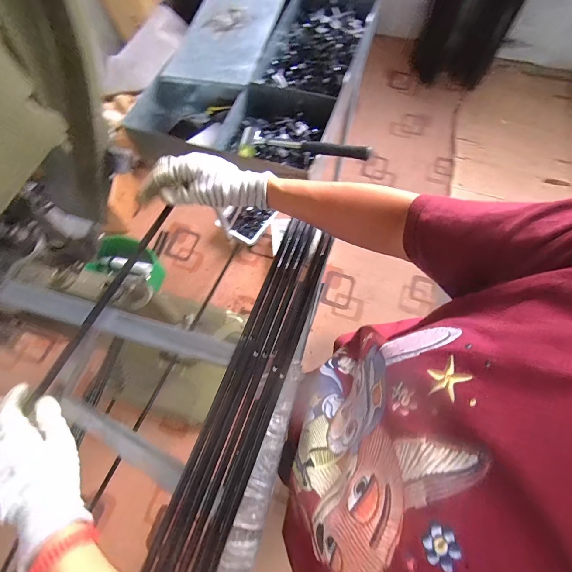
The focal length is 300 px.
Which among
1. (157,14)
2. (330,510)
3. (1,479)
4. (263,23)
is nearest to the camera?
(330,510)

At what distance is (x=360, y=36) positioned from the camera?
79.1cm

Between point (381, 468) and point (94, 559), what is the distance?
26.4 centimetres

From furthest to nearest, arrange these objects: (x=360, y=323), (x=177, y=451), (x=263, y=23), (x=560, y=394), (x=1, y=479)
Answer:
(x=360, y=323), (x=177, y=451), (x=263, y=23), (x=1, y=479), (x=560, y=394)

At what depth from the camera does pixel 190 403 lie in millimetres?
1190

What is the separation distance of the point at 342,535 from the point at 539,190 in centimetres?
223.0

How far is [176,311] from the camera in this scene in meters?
1.19

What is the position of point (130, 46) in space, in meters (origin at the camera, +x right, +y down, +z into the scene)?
(-0.822, -1.266, 1.608)

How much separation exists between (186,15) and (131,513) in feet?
7.90

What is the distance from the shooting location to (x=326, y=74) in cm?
70.9

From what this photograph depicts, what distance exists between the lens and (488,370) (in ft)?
0.57

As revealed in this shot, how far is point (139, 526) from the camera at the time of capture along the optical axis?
3.483 feet

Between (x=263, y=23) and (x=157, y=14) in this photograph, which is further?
(x=157, y=14)

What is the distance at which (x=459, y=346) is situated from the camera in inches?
7.80

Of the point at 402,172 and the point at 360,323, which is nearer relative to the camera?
the point at 360,323

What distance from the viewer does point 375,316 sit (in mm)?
1420

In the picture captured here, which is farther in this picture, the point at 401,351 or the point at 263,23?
the point at 263,23

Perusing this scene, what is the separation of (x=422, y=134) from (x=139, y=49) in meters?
1.72

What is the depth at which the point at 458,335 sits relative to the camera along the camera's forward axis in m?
0.21

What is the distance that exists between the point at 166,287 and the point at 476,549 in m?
1.48

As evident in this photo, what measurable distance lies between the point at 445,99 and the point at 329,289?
1702 millimetres

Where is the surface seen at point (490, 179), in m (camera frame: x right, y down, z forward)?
(1.172, -0.609, 1.740)

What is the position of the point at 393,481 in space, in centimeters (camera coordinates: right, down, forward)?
(6.4, 11.7, 18.2)
